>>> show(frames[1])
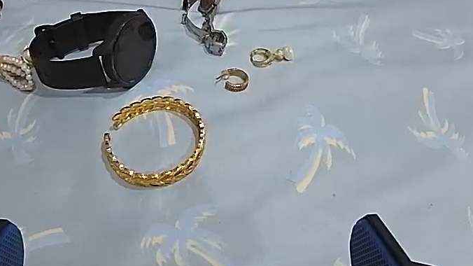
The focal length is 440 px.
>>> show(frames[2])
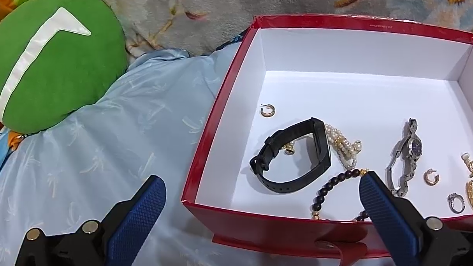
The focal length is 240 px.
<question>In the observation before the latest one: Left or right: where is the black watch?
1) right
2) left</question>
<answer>2) left</answer>
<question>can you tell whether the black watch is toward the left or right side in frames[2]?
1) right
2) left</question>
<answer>1) right</answer>
